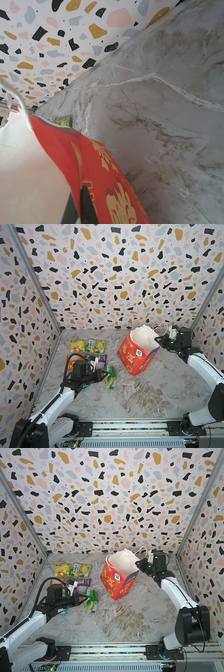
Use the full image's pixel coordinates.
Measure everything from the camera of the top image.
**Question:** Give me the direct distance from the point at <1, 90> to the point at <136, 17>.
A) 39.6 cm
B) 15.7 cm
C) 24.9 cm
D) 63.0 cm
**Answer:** D

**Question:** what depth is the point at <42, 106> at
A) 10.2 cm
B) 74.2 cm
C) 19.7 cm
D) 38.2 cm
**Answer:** B

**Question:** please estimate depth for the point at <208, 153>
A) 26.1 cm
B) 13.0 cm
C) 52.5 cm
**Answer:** A

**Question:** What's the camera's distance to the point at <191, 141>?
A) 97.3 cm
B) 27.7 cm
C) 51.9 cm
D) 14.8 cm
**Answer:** B

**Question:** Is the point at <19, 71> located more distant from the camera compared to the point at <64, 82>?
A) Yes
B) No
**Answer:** B

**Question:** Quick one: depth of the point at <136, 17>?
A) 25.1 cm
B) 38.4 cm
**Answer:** B

